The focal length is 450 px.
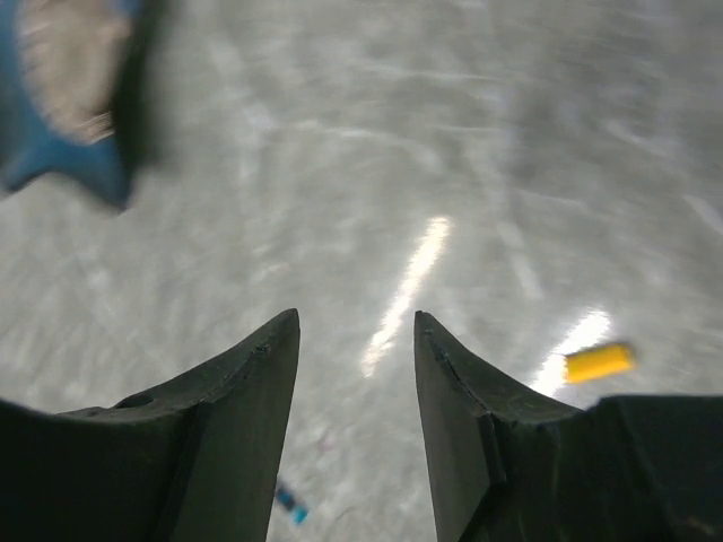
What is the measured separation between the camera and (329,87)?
0.24m

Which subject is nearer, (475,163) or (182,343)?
(475,163)

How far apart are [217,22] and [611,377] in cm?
29.1

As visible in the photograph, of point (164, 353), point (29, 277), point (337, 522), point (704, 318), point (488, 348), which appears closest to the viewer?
point (704, 318)

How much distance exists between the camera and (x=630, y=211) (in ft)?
0.65

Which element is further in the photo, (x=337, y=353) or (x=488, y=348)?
(x=337, y=353)

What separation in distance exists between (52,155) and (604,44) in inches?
13.65

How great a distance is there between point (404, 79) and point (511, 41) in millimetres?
52

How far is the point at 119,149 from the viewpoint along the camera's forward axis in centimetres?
27.3

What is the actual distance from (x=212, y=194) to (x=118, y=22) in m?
0.12

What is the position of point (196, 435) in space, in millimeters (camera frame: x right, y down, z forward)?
(-26, 25, 66)

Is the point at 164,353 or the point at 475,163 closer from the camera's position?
the point at 475,163

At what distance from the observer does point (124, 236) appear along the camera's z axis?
34.3 centimetres

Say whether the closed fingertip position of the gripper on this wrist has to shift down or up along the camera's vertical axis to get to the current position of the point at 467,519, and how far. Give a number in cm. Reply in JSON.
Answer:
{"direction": "down", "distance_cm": 2.3}

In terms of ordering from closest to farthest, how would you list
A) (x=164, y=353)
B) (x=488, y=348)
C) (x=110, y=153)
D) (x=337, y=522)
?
(x=488, y=348) → (x=110, y=153) → (x=337, y=522) → (x=164, y=353)

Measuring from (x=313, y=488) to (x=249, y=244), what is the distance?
7.50 inches

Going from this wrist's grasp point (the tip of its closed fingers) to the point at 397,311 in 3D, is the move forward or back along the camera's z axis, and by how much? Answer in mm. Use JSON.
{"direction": "forward", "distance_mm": 111}

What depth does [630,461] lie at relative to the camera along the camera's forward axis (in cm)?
3.2

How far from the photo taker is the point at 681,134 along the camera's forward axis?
7.13 inches

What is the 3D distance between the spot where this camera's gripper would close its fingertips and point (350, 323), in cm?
12.9

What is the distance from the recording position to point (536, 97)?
199 millimetres

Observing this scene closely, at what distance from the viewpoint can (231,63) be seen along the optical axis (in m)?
0.26

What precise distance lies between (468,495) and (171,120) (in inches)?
11.72

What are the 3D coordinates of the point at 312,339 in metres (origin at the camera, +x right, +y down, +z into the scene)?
(-0.038, 0.046, 0.293)

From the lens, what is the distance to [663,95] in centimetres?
18.0

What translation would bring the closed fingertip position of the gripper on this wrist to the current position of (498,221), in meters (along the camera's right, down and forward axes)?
(0.070, -0.042, 0.072)

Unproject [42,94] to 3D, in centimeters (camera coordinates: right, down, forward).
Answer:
(-23.9, -12.7, 32.0)
